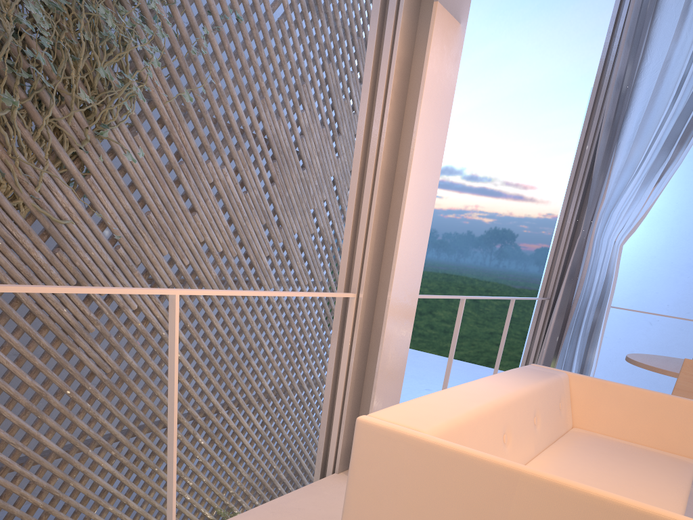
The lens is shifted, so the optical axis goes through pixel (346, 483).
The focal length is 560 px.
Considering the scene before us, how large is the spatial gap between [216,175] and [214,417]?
1309 millimetres

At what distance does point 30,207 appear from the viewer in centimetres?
208

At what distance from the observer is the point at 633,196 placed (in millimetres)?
2601

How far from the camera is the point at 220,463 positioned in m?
3.61

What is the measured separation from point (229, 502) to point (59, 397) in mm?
1512

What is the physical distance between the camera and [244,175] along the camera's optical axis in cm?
302

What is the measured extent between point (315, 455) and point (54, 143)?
9.93 ft

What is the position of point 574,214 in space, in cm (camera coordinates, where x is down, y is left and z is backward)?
(-131, -111, -271)

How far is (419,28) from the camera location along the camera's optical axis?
1.22 meters

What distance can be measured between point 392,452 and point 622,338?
28.4 feet

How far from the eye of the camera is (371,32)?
121 cm

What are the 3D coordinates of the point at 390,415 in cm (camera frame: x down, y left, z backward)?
(-11, -7, -92)

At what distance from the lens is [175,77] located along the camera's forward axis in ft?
8.07

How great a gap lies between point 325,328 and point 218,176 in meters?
1.58

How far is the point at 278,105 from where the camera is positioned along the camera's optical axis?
3.10 metres

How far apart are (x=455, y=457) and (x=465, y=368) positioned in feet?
36.8

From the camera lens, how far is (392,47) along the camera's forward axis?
3.94 ft

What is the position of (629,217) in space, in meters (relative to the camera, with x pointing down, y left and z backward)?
(-1.25, -1.32, -2.61)

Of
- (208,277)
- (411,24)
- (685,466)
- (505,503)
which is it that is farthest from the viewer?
(208,277)

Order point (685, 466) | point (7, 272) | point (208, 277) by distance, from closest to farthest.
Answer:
point (685, 466)
point (7, 272)
point (208, 277)

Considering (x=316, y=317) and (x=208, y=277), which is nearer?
(x=208, y=277)

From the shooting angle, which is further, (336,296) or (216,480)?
(216,480)

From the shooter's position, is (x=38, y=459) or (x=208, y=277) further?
(x=208, y=277)
